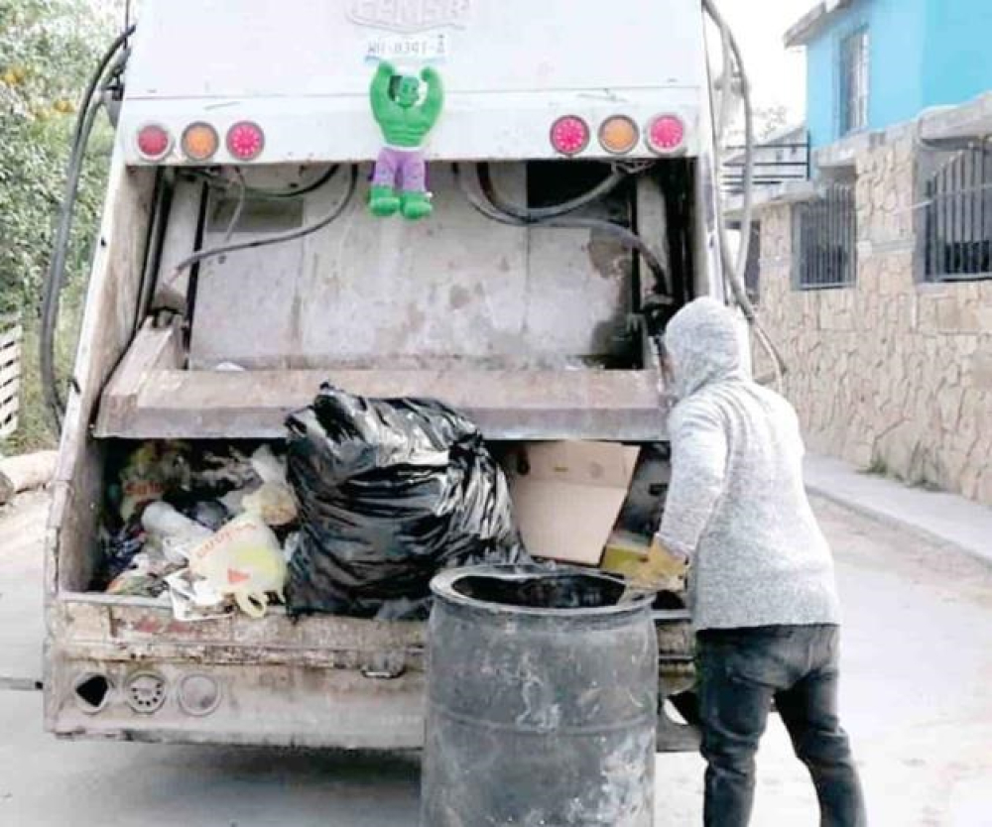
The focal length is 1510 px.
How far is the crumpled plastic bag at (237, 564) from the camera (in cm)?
385.4
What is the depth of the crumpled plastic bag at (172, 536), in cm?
414.5
